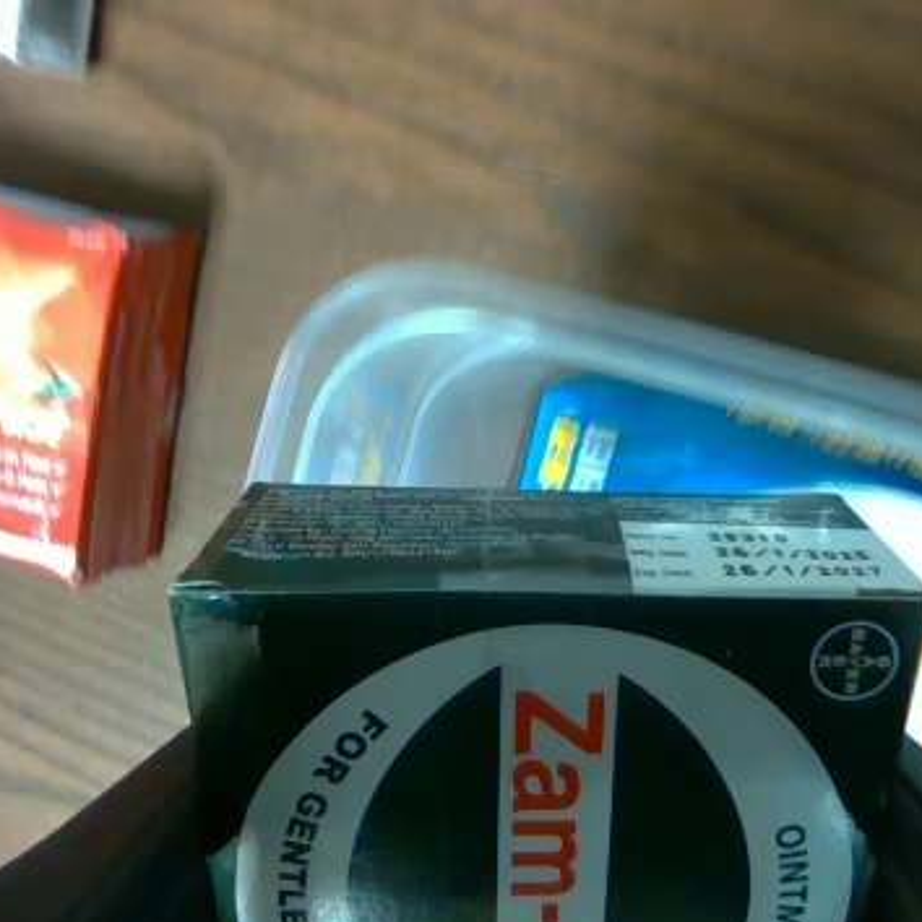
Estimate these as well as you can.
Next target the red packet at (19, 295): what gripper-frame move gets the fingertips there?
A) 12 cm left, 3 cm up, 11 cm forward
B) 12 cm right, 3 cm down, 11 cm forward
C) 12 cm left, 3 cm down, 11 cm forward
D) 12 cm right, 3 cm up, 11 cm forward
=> A) 12 cm left, 3 cm up, 11 cm forward
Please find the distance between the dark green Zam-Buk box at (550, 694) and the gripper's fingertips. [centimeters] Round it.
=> 3 cm
